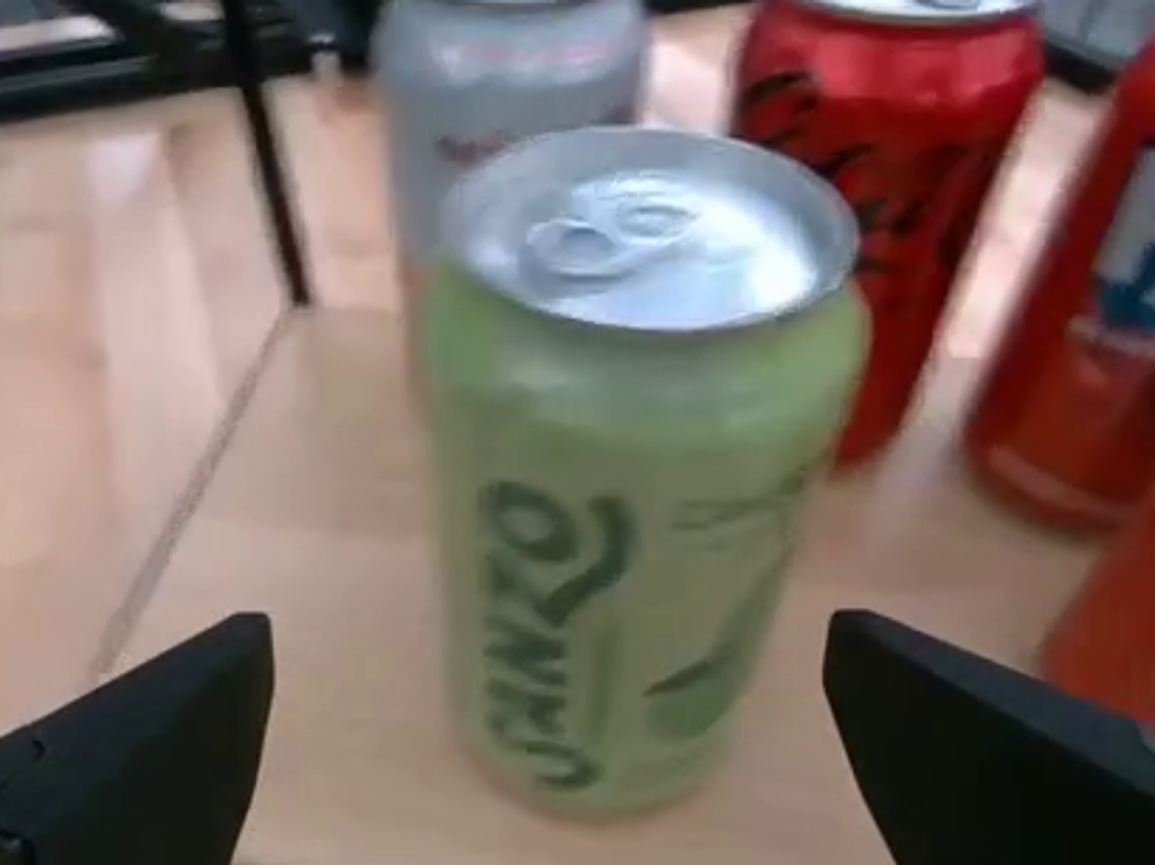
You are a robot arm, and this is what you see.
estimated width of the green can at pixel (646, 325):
57 mm
